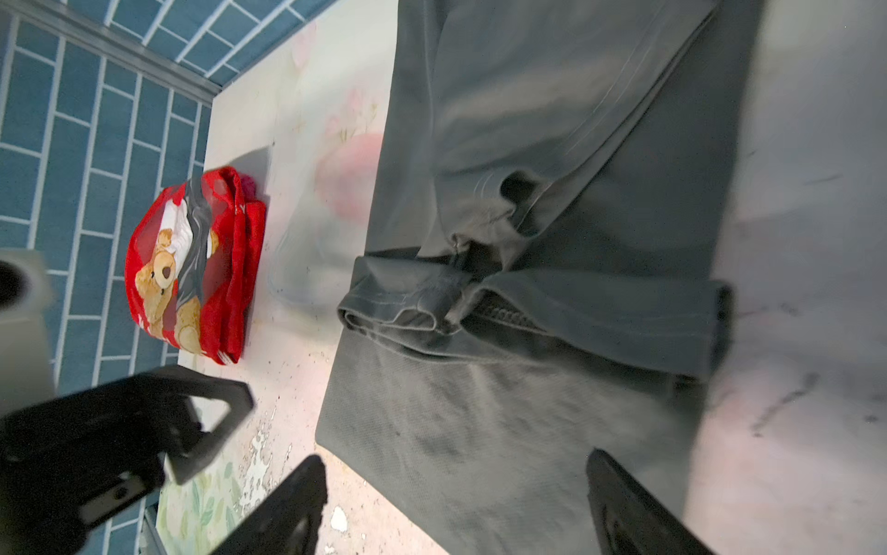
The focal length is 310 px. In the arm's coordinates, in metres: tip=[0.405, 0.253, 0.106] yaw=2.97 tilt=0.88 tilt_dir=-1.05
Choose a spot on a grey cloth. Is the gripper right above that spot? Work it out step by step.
Grey cloth: pixel (476, 322)
Where the gripper would land: (547, 415)
Offset right in the picture ≈ -0.018 m
Offset up in the picture ≈ 0.044 m
Picture right, in the arm's axes = (cos(yaw), sin(yaw)) = (cos(2.97), sin(2.97)) = (-0.985, 0.171)
Picture up, in the arm's axes = (-sin(yaw), cos(yaw)) = (-0.171, -0.985)
Move = offset right × picture right + offset up × picture up = -0.018 × (-0.985, 0.171) + 0.044 × (-0.171, -0.985) = (0.010, -0.046) m
New position = tip + move = (0.405, 0.253) + (0.010, -0.046) = (0.415, 0.207) m
Distance to move = √(0.010² + (-0.046)²) = 0.047 m
Lined up (within 0.02 m)? 0.047 ≥ 0.02, so no
